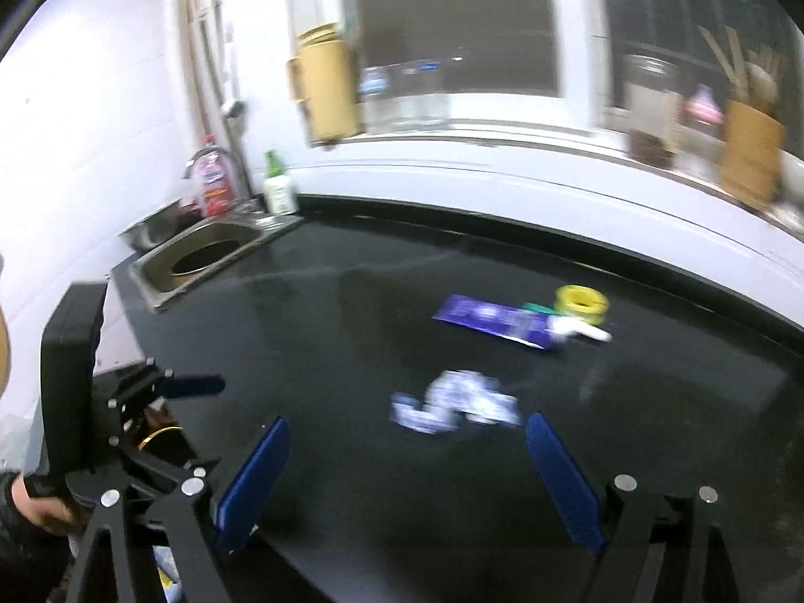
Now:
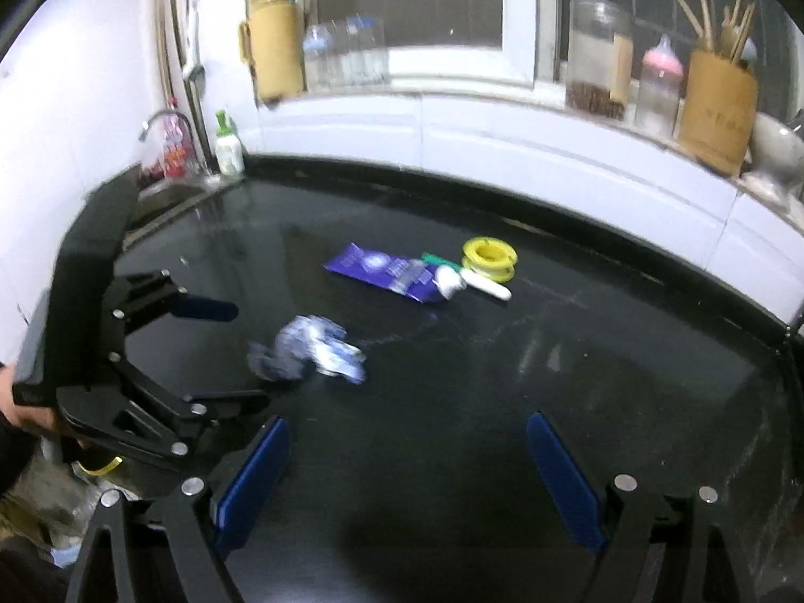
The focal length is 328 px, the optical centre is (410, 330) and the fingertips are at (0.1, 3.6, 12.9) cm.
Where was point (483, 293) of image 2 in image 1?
[585, 336]
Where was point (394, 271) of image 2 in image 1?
[508, 320]
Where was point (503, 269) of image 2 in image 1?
[596, 314]
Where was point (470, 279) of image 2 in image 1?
[572, 325]
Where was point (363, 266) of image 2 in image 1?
[476, 316]
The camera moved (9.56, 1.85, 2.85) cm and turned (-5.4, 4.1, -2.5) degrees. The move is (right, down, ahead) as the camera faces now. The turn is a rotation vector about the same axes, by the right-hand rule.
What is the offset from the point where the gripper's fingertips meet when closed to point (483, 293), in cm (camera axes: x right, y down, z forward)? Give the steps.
Match in image 1: (585, 336)
Lens distortion: too large to triangulate
Depth by eye: about 31.3 cm
Right of the camera: about 7.1 cm
Down from the camera: about -3.7 cm
Offset = (right, down, depth) - fingertips = (7.1, -3.7, 31.3) - (0.1, 3.6, 12.9) = (7.0, -7.3, 18.4) cm
Between the fingers? no
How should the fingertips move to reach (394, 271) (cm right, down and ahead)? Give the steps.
Match in image 1: (508, 320)
Lens distortion: small
Corrected for the turn = (508, 320) rotated by (5.4, -4.1, 2.5) degrees = (484, 293)
Disparity in x = 484 - 394 = 90 px
Pixels from centre = 484 - 410 = 74 px
Depth = (focal length * move right - pixels from centre * move ahead) / disparity = (328 * 9.56 - 74 * 2.85) / 90 = (3135.68 - 210.9) / 90 = 2924.78 / 90 = 32.5 cm
Right of the camera = (x - centre x) * depth / focal length = (394 - 410) * 32.5 / 328 = -1.6 cm
Down from the camera = (y - centre y) * depth / focal length = (271 - 330) * 32.5 / 328 = -5.8 cm
Offset = (right, down, depth) - fingertips = (-1.6, -5.8, 32.5) - (0.1, 3.6, 12.9) = (-1.7, -9.4, 19.6) cm
Between the fingers? no
